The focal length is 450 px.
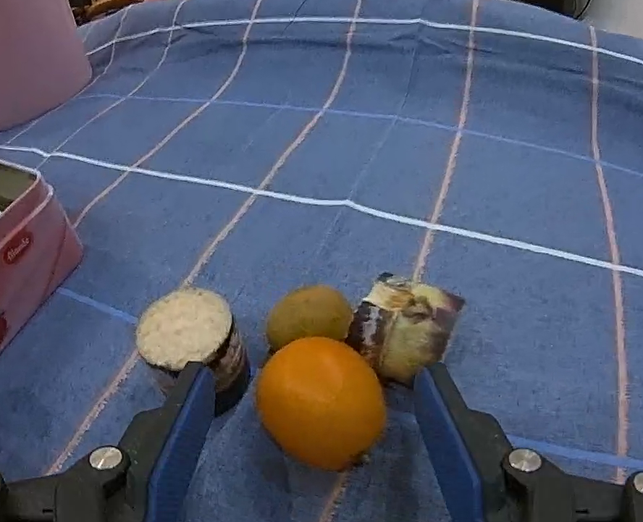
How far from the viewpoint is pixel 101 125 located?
0.990ft

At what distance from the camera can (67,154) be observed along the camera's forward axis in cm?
27.5

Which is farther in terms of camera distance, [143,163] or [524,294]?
[143,163]

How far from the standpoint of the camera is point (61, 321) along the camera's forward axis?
0.563ft

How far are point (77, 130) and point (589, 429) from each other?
1.210 ft

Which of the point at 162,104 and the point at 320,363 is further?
the point at 162,104

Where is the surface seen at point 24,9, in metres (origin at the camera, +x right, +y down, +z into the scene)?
(-0.271, -0.230, 0.291)

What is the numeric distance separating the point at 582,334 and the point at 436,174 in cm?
11.3

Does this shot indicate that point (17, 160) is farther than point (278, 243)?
Yes

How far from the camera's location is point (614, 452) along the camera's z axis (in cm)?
11.4

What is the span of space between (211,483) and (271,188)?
148mm

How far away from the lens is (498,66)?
26.3 cm

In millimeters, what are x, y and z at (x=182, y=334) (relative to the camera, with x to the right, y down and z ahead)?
(-43, 23, 131)

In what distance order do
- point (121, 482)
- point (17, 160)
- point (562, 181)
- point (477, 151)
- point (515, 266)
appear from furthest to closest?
point (17, 160), point (477, 151), point (562, 181), point (515, 266), point (121, 482)

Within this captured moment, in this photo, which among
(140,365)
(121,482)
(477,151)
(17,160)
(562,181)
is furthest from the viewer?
(17,160)

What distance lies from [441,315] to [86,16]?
3695 mm

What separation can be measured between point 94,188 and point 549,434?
0.860ft

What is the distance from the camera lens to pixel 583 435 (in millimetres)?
122

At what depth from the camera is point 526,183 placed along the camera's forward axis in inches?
8.50

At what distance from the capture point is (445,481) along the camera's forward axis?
3.39 inches

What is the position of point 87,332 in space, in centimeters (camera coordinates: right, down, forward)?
(-9.8, 3.0, 16.7)

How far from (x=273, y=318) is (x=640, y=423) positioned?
13.7 cm

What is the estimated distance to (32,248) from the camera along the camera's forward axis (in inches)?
6.66
